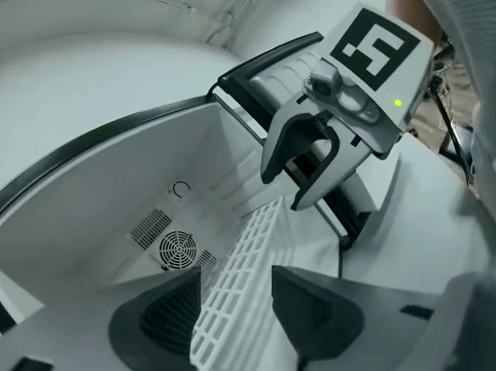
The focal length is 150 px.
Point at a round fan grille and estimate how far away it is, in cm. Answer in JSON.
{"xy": [177, 250], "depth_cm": 30.5}
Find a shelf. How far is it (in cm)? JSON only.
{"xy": [243, 288], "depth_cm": 19.7}
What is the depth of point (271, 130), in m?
0.172
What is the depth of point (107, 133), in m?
0.126
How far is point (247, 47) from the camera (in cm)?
272.7
